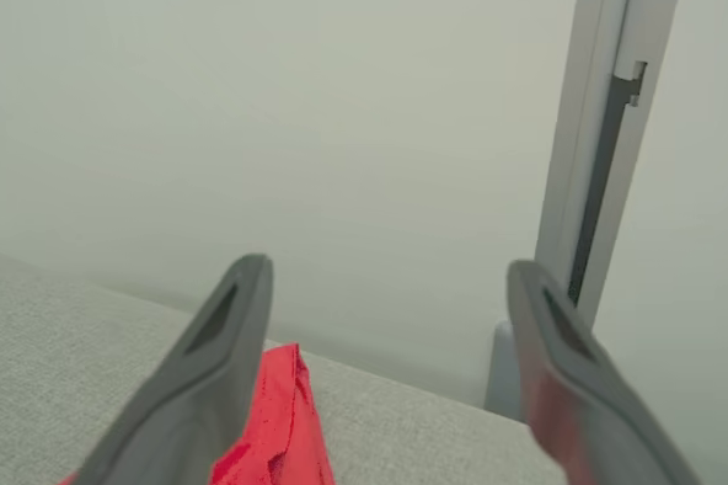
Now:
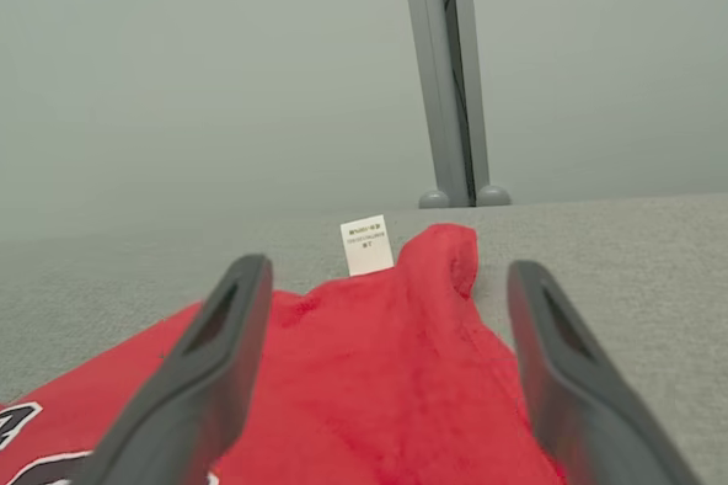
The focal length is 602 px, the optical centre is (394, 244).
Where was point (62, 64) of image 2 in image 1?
[136, 47]
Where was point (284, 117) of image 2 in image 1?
[368, 182]
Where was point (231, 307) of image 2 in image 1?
on the gripper
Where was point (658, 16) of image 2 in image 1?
out of view
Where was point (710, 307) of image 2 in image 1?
out of view
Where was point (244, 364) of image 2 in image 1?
on the gripper
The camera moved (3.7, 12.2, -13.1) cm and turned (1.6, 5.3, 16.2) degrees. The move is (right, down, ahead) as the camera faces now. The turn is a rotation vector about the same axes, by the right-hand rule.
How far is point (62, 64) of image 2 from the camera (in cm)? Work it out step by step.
In image 1: (136, 47)
Lens distortion: small
Corrected for the turn = (136, 47) rotated by (-1.6, -5.3, -16.2) degrees = (25, 147)
Shift in y = 147 - 64 = 83 px
Pixels from centre = 147 - 244 = -97 px
Depth = (focal length · move down - pixels from centre · move ahead) / shift = (602 · 12.2 - (-97) · (-13.1)) / 83 = (7344.4 - 1270.7) / 83 = 6073.7 / 83 = 73.2 cm
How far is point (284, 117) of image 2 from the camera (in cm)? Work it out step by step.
In image 1: (368, 182)
Lens distortion: small
Corrected for the turn = (368, 182) rotated by (-1.6, -5.3, -16.2) degrees = (299, 216)
Shift in y = 216 - 117 = 99 px
Pixels from centre = 216 - 244 = -28 px
Depth = (focal length · move down - pixels from centre · move ahead) / shift = (602 · 12.2 - (-28) · (-13.1)) / 99 = (7344.4 - 366.8) / 99 = 6977.6 / 99 = 70.5 cm
